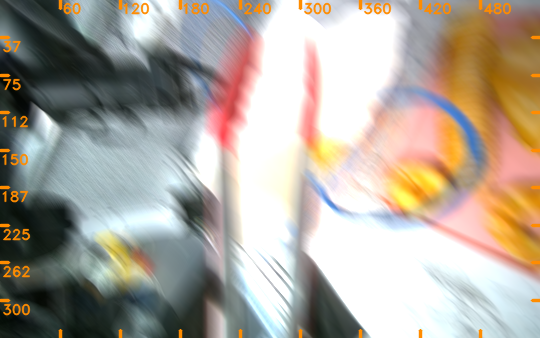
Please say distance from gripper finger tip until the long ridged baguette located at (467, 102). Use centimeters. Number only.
44.5

